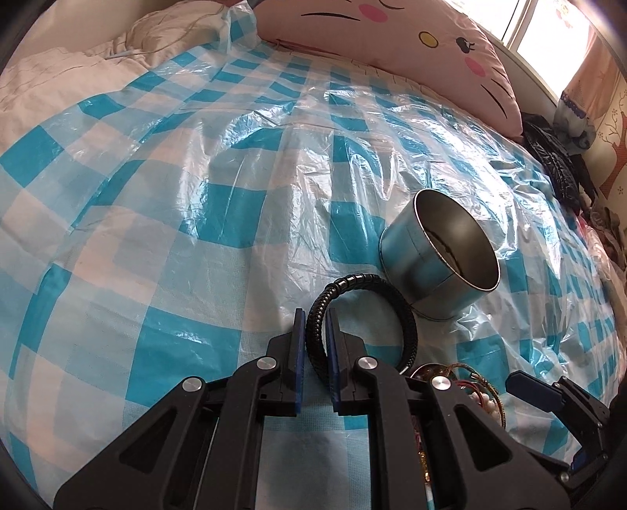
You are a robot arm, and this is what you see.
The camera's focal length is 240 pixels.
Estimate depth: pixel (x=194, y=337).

0.115 m.

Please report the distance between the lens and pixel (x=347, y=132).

I'd estimate 0.284 m.

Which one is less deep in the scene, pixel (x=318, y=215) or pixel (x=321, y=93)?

Going with pixel (x=318, y=215).

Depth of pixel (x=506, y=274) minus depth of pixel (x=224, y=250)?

0.059 m behind.

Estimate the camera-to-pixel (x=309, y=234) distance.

It's 0.169 m away.

